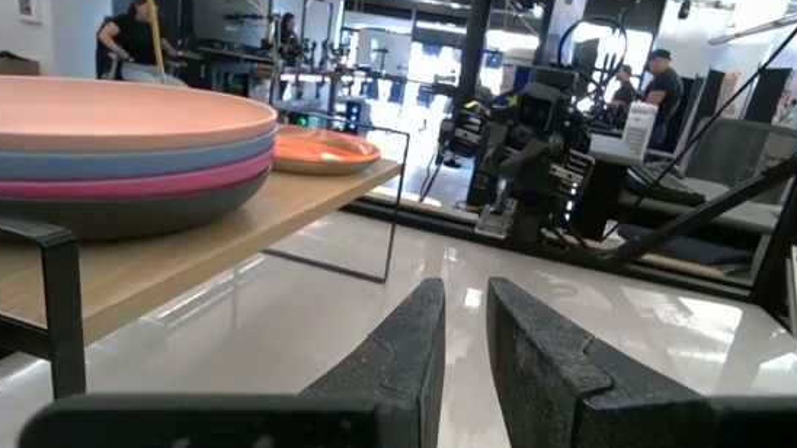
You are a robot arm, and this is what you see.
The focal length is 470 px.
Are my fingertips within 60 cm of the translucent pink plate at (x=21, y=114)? yep
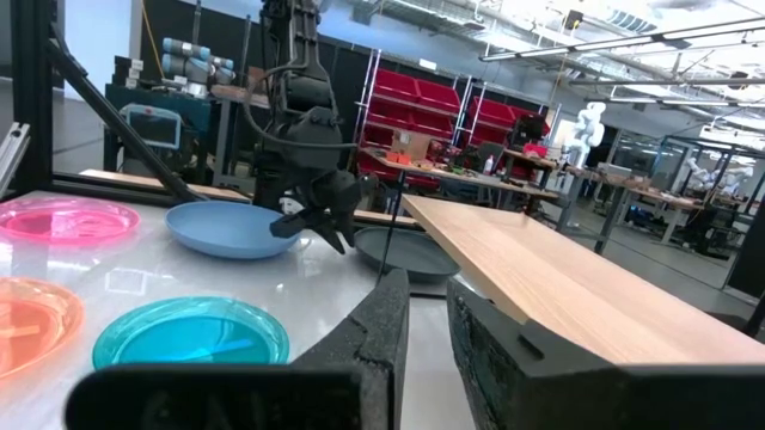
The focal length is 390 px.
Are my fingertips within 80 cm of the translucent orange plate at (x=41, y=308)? yep
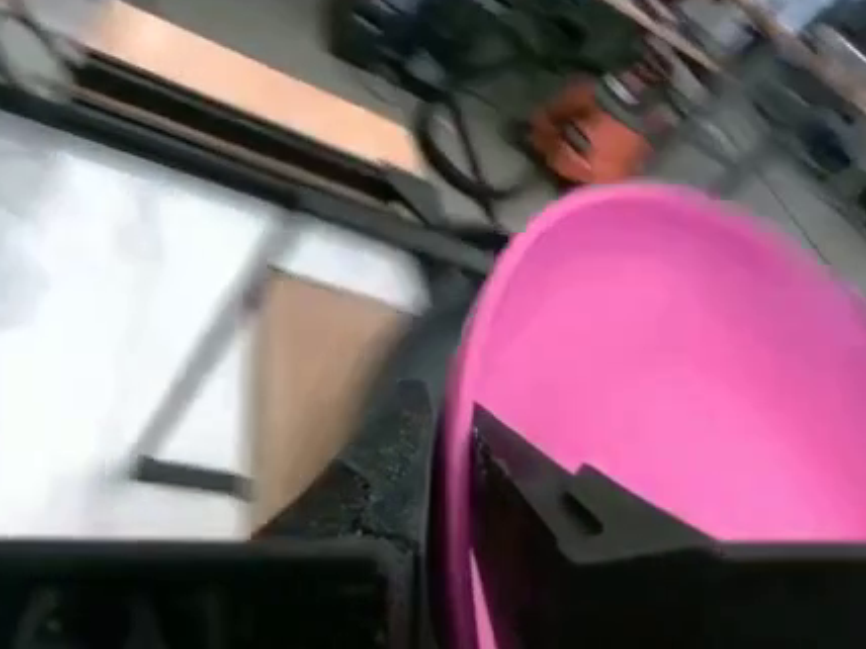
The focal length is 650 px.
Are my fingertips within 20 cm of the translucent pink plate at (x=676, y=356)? yep
